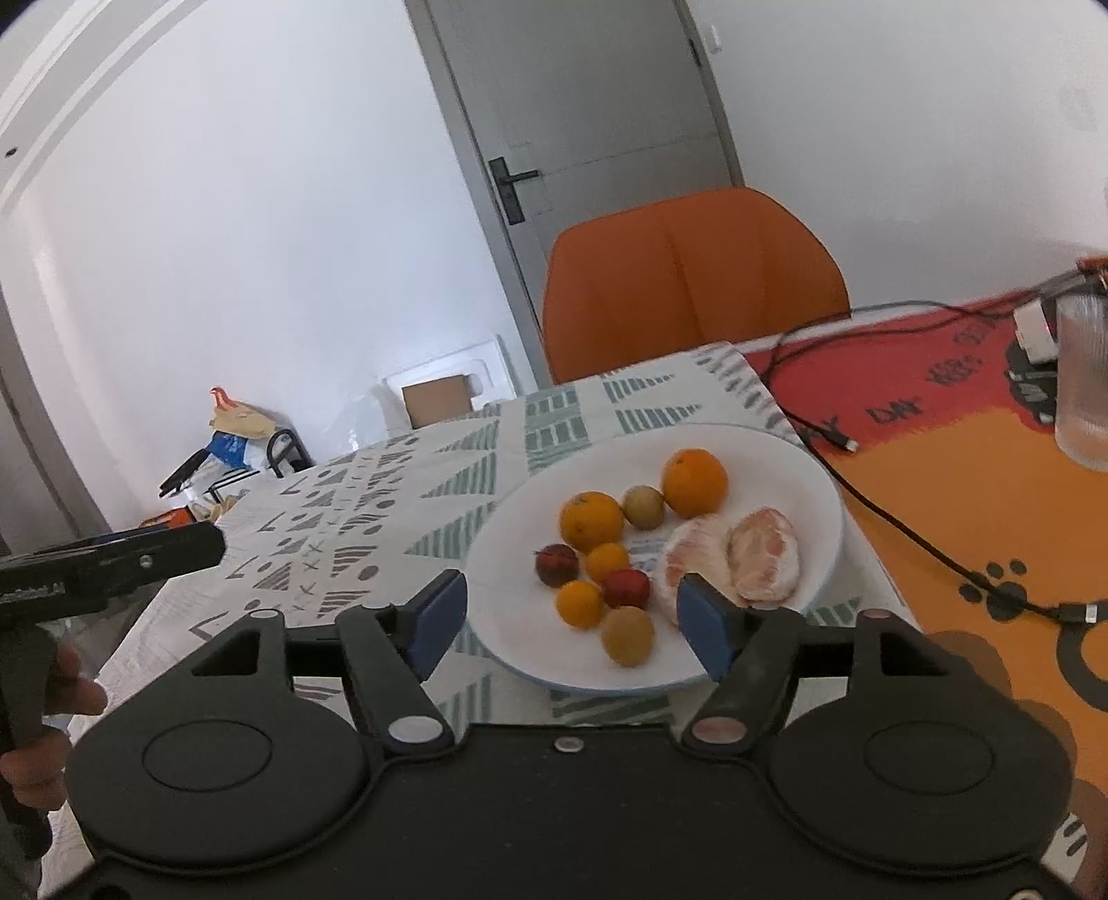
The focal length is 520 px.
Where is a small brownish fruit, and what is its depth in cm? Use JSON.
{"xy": [629, 629], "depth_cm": 22.6}
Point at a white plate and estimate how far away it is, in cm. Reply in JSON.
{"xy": [513, 617], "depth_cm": 25.9}
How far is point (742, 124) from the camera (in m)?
1.305
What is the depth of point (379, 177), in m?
1.480
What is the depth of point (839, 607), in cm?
21.6
